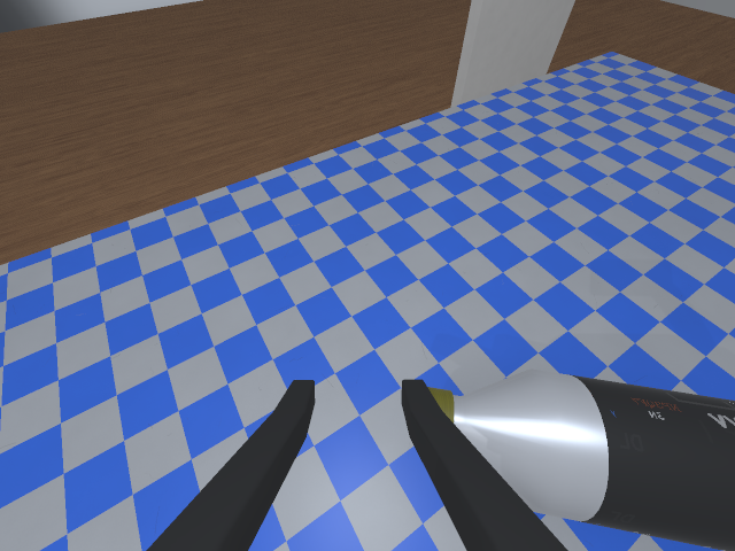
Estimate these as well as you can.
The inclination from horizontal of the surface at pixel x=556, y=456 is 38 degrees.
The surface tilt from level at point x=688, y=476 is 25 degrees.
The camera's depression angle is 53 degrees.
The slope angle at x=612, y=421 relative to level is 5 degrees.
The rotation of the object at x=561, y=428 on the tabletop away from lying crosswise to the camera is 10 degrees.
